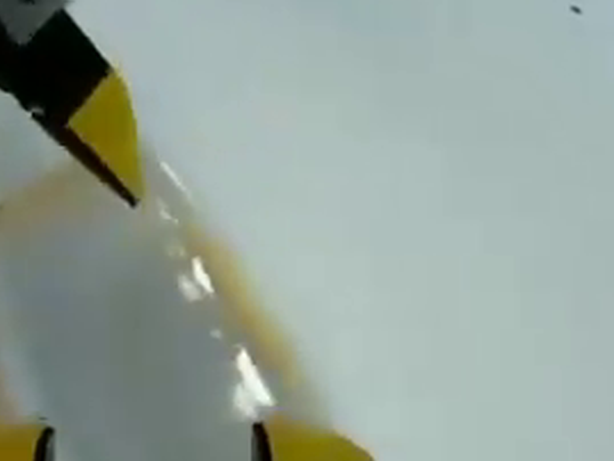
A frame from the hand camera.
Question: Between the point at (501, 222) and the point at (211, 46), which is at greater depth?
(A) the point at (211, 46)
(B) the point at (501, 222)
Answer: A

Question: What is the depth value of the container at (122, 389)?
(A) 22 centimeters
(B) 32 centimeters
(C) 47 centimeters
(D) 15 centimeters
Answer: A

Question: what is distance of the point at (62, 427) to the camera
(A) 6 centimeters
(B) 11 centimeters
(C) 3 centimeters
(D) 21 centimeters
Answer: D

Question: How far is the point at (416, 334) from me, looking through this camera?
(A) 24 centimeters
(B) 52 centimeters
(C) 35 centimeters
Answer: A

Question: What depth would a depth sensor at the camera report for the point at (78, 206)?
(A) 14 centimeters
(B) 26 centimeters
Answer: B

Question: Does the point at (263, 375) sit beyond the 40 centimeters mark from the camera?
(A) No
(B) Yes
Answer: A

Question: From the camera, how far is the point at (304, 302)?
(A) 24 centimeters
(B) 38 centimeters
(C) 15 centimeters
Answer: A

